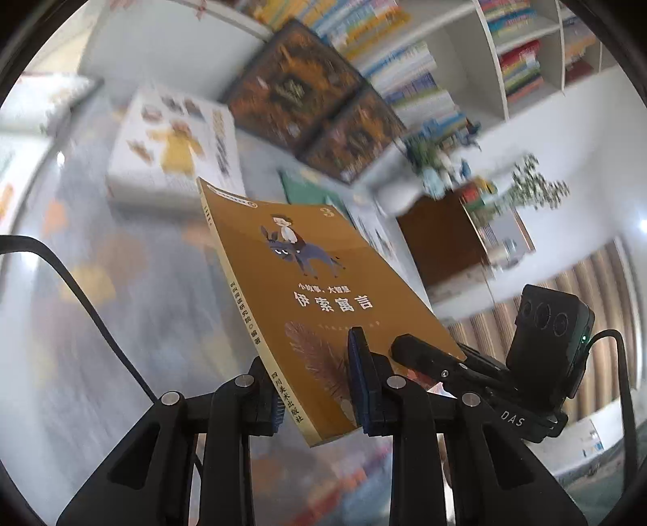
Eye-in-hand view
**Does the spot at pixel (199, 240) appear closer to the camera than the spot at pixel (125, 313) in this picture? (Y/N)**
N

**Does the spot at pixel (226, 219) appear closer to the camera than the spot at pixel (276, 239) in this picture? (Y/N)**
Y

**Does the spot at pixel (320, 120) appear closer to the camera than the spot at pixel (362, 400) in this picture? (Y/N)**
N

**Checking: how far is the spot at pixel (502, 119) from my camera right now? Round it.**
Roughly 21 in

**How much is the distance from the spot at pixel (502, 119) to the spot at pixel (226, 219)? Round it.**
Roughly 35 in

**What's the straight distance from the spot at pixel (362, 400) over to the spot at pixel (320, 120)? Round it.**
Roughly 20 in

